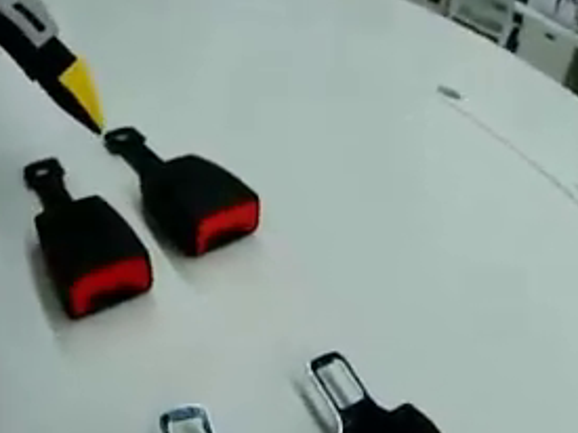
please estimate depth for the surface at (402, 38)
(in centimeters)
78.3 centimeters
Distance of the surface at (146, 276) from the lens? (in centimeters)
22.9 centimeters
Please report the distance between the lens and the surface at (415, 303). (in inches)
11.1 inches
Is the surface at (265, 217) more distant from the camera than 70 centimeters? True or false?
false
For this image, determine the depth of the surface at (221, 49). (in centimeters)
55.5 centimeters
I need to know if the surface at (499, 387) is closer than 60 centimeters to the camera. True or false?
true
